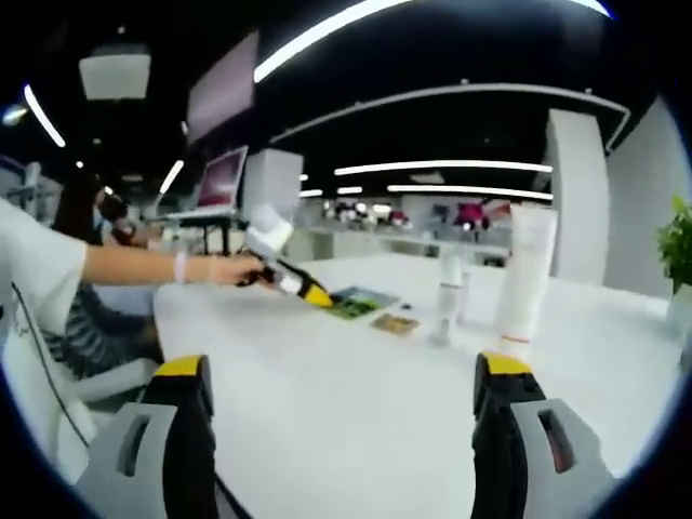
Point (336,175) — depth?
549.8 centimetres.
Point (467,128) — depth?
293.8 centimetres.
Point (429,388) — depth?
18.7 centimetres.
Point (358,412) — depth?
16.0 centimetres.
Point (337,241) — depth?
329.7 centimetres.
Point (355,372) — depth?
21.9 centimetres.
